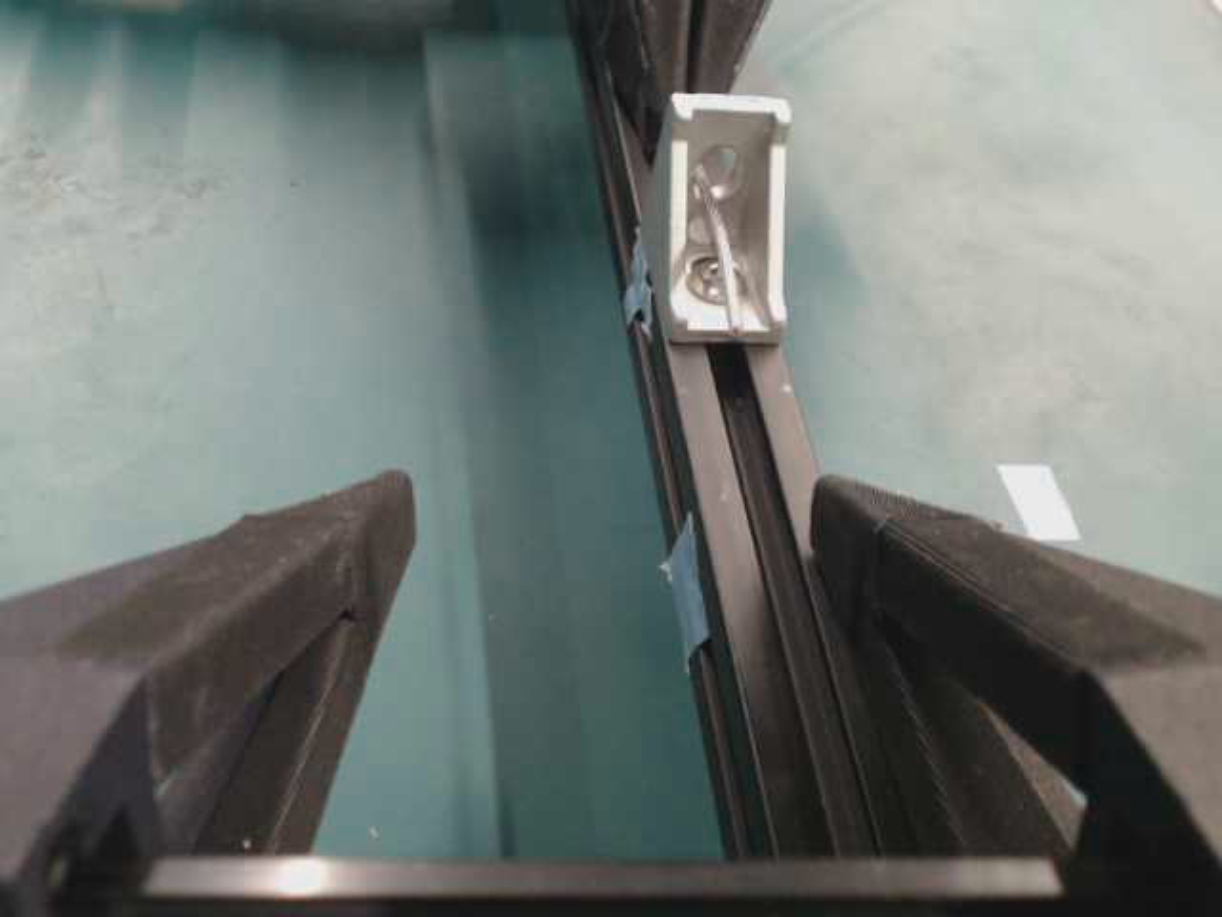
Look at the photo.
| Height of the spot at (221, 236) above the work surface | 0.0 cm |
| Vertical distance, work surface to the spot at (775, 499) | 3.4 cm |
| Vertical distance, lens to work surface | 16.7 cm |
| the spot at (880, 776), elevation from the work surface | 3.7 cm |
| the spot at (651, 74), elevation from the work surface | 4.5 cm |
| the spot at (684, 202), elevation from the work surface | 5.0 cm |
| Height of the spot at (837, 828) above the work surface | 3.6 cm |
